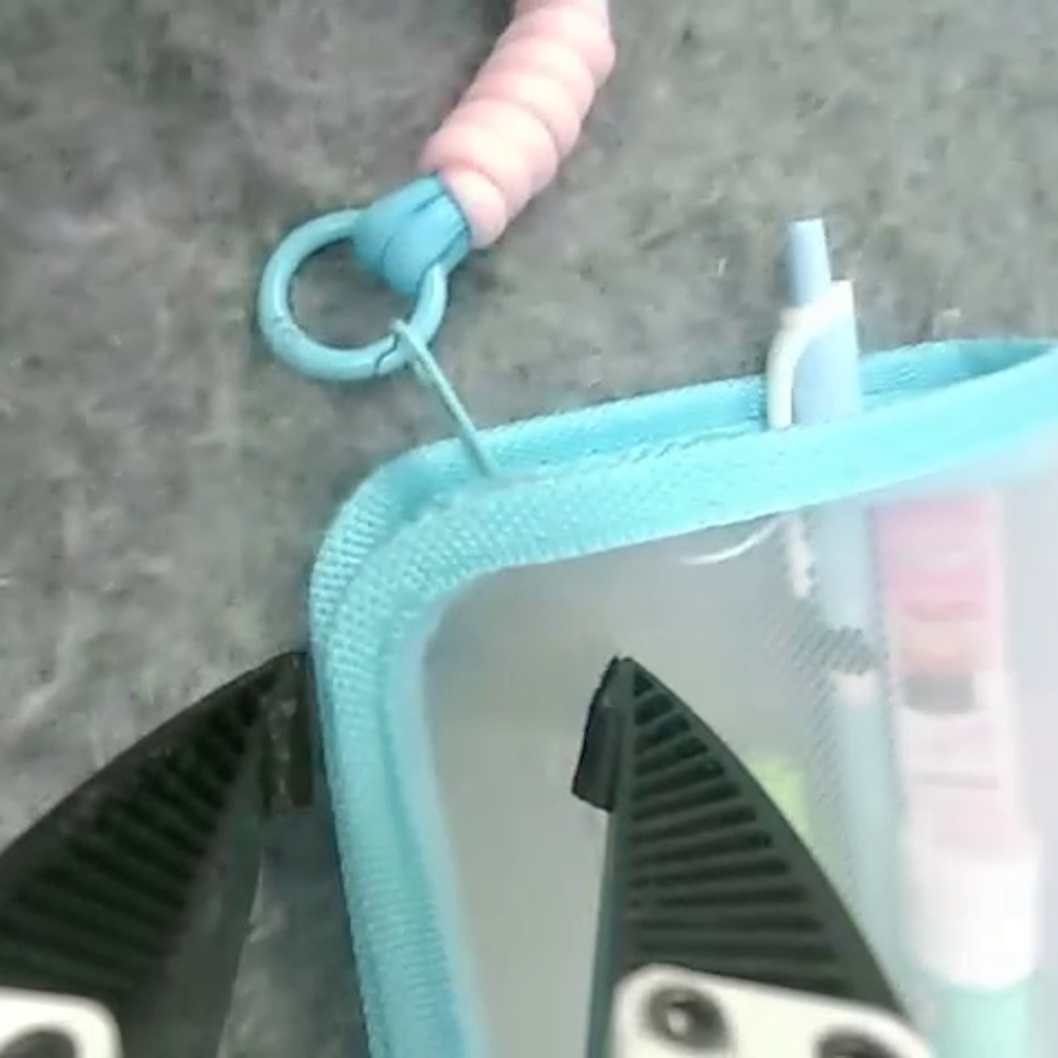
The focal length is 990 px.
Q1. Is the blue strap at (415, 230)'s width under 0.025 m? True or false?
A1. True.

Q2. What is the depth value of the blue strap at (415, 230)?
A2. Roughly 12.5 cm.

